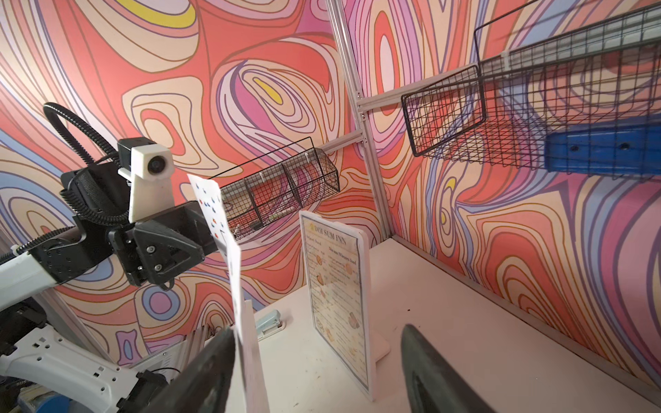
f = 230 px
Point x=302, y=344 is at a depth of 59.2 centimeters.
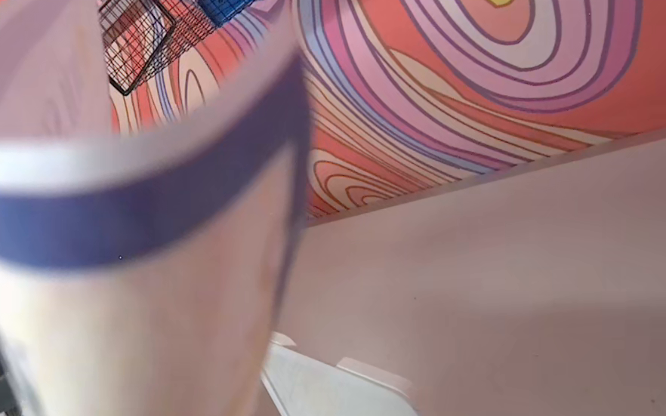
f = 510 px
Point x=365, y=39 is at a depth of 68.7 centimeters.
